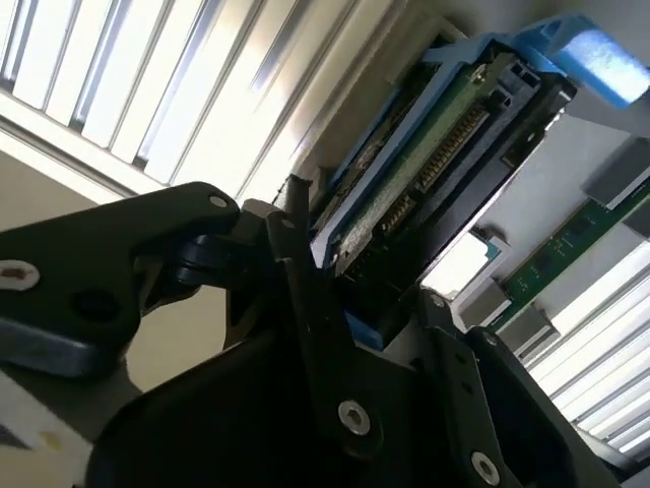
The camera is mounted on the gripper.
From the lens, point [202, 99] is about 23.6 cm away.
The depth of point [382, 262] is 13.4 cm.
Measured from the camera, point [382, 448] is 6.8 cm away.
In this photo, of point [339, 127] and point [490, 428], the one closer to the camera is point [490, 428].
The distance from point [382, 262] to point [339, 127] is 12.2 cm.
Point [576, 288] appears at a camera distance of 27.3 cm.
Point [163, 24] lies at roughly 21.9 cm from the camera.
